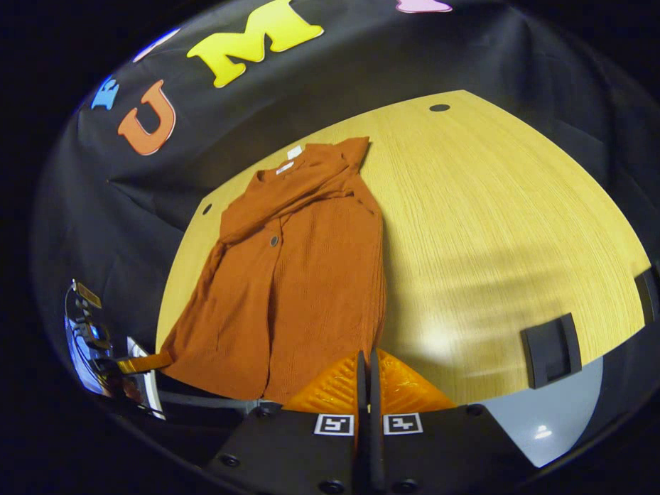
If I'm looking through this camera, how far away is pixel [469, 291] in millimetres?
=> about 213 mm
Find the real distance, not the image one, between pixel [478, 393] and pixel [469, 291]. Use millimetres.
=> about 131 mm
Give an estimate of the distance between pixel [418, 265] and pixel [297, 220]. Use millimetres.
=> about 235 mm
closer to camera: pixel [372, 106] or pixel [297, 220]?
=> pixel [297, 220]
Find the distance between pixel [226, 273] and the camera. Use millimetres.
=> about 442 mm
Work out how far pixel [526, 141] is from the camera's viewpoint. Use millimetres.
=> about 265 mm
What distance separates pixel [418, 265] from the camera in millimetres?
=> about 262 mm
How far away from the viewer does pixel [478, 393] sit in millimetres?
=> about 145 mm
